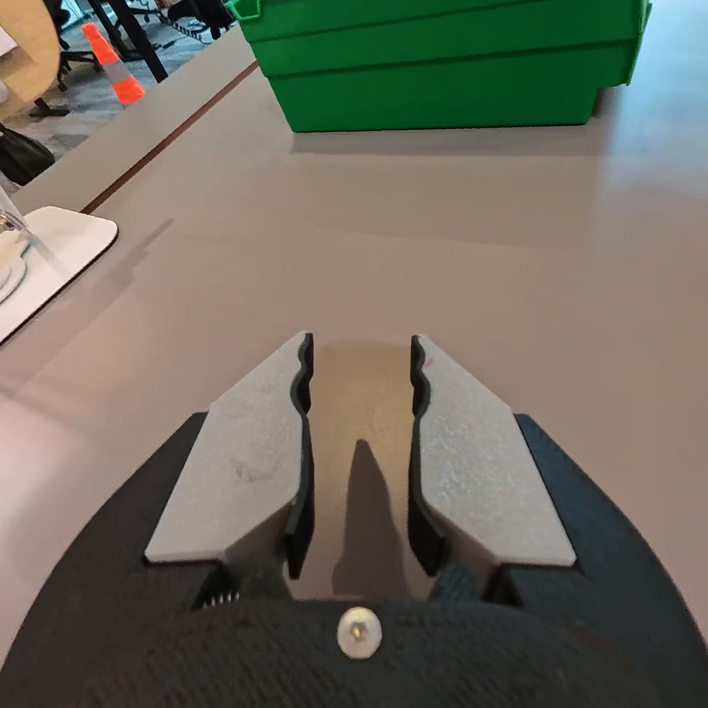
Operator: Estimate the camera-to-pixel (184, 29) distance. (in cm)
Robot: ~291.6cm.
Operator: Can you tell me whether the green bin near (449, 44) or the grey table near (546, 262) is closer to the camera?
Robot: The grey table.
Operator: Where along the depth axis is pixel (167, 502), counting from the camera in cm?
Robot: ~7.1cm.
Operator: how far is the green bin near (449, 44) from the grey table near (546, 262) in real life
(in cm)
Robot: ~17.6cm.
